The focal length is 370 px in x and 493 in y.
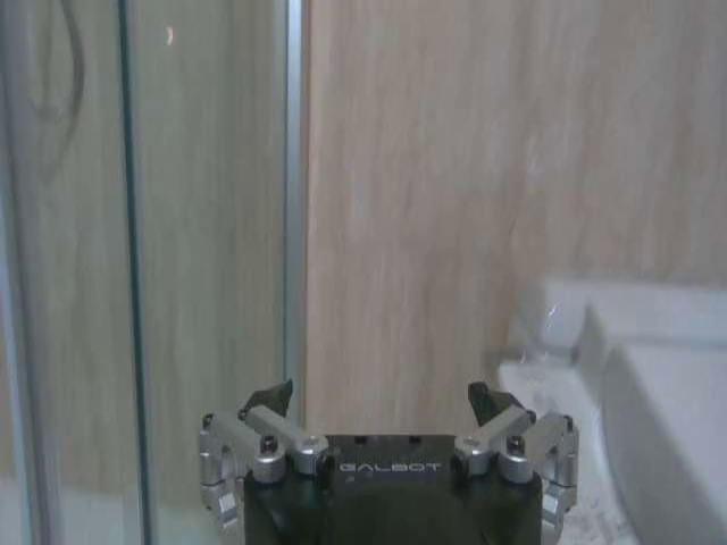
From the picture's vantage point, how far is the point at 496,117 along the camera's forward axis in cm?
56.9

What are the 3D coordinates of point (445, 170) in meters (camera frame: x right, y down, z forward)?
(0.124, -0.125, 0.557)

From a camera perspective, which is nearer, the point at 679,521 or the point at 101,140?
the point at 679,521

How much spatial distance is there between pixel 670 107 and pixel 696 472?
19.68 inches

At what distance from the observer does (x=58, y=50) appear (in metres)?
0.579

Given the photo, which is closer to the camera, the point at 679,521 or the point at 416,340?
the point at 679,521

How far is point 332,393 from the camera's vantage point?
0.549 m

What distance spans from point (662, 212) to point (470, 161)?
1.021ft

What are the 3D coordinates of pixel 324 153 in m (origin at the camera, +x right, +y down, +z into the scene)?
(-0.060, -0.140, 0.538)

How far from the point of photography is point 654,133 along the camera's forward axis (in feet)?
1.839

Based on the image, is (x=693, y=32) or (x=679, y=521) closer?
(x=679, y=521)

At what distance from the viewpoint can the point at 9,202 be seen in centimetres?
58.9

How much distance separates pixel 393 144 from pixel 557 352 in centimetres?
30.6

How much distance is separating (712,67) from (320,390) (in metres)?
0.698

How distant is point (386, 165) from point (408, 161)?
1.32 inches

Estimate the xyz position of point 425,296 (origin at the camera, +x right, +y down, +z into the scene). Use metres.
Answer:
(0.090, 0.019, 0.547)

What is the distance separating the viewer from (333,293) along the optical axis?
1.784 ft

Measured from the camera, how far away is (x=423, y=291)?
0.546 metres

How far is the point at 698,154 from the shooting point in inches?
21.90

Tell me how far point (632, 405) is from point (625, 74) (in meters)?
0.444

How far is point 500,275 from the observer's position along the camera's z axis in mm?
577
